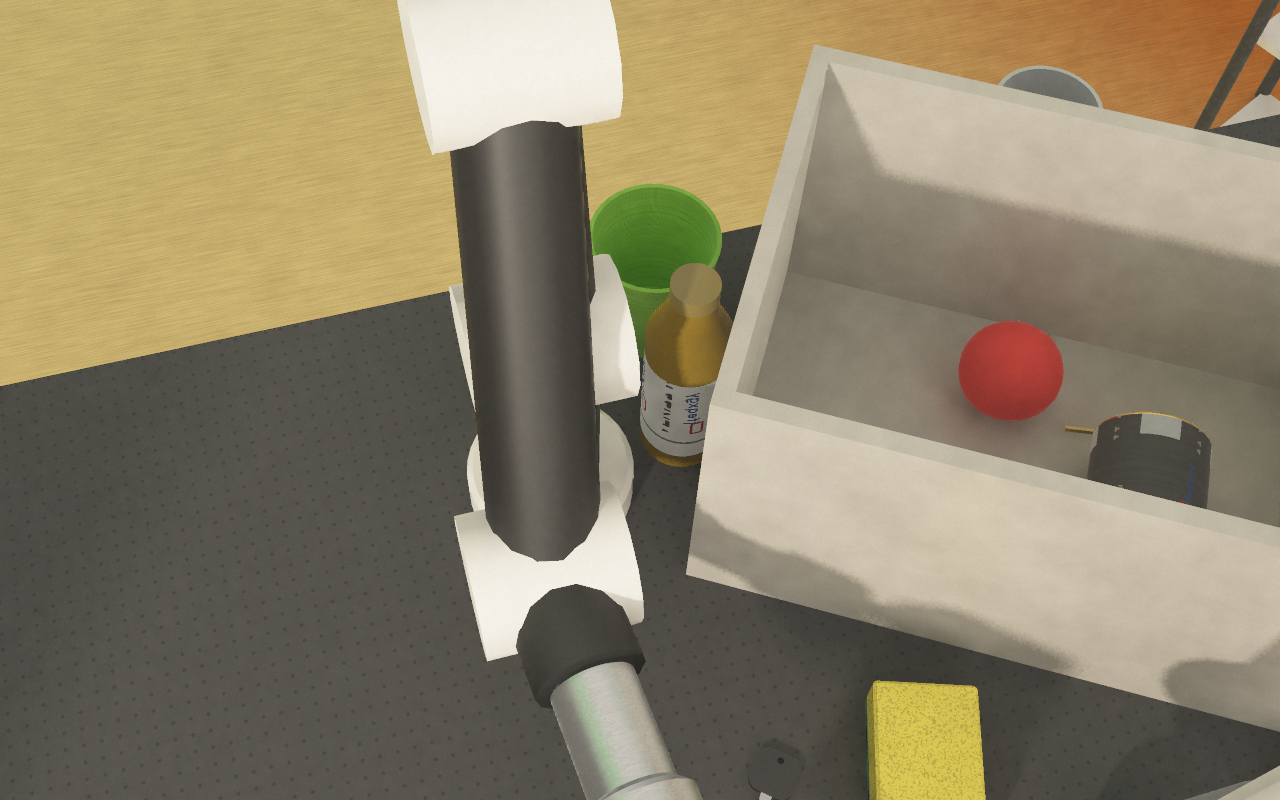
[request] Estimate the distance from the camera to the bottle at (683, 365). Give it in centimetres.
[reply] Approx. 87.9 cm
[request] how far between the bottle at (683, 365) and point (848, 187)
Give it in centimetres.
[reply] Approx. 18.7 cm
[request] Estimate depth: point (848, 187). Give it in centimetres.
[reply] Approx. 97.0 cm
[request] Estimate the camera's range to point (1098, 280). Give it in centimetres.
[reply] Approx. 98.1 cm
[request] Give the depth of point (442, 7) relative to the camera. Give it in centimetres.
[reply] Approx. 64.4 cm
